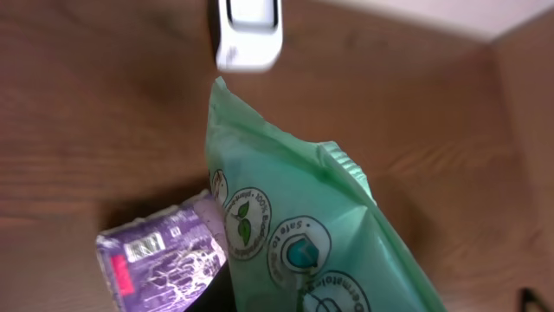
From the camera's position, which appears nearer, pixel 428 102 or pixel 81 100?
pixel 81 100

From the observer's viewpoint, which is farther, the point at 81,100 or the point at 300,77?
the point at 300,77

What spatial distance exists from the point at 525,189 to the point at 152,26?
918 millimetres

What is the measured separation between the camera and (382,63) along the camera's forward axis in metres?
0.561

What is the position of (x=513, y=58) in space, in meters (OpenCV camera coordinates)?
(0.640, -0.268, 0.758)

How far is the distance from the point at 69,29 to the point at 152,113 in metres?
0.132

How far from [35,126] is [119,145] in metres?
0.080

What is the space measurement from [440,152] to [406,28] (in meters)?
0.283

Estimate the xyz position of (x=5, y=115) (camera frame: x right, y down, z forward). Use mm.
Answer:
(-282, -42, 287)

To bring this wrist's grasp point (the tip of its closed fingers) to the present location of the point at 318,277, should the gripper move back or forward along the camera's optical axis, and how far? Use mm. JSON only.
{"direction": "back", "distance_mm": 29}

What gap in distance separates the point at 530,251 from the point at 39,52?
3.315ft

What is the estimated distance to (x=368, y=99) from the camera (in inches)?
20.67

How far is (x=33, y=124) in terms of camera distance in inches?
11.66

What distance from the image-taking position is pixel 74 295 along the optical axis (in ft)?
0.935

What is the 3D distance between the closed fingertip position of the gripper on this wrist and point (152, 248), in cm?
22.3

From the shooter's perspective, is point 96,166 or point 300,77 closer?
point 96,166

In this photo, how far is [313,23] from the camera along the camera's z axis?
498mm

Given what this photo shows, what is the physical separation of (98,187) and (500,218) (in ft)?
2.623

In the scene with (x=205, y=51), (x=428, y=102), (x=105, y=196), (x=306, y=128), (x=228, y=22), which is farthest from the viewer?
(x=428, y=102)

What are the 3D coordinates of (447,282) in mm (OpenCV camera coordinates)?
(320, 238, 530)

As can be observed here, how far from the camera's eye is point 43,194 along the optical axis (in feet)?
0.948

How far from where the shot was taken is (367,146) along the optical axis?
0.502 meters

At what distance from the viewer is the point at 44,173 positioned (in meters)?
0.292

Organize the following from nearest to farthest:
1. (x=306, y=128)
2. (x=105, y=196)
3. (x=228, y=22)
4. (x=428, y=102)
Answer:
1. (x=105, y=196)
2. (x=228, y=22)
3. (x=306, y=128)
4. (x=428, y=102)

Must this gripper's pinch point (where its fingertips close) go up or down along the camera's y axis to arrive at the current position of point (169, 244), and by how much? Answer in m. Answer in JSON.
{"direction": "down", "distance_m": 0.054}

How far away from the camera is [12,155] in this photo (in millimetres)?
284

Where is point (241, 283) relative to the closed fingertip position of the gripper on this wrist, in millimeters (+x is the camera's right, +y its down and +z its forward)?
(-8, -4, -29)
